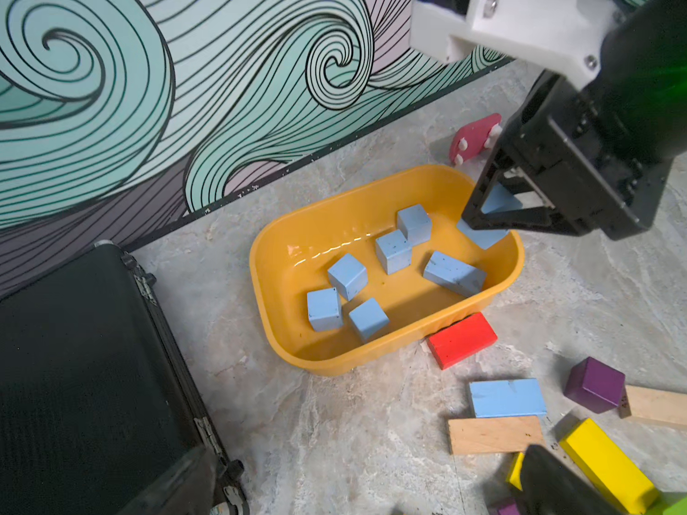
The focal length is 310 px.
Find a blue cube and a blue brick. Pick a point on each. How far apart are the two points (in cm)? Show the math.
Blue cube: pixel (349, 276), depth ≈ 32.1 cm
Blue brick: pixel (324, 302), depth ≈ 30.7 cm
Difference across the image ≈ 3.4 cm
Depth difference = 32.1 - 30.7 = 1.4 cm
Straight-line distance = √(difference across the image² + depth difference²) = √(3.4² + 1.4²) = 3.7 cm
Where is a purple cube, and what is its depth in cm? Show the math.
Pixel: (596, 383)
Edge pixels: (585, 406), (606, 365)
Size in the image = √((606 - 585)² + (406 - 365)²) = 46 px
Actual size ≈ 3.7 cm
Depth = focal length × actual size / size in the image = 310 × 3.7 / 46 = 24.9 cm
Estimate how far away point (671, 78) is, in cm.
10.2
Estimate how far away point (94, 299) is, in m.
0.29
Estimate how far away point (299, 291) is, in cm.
35.1
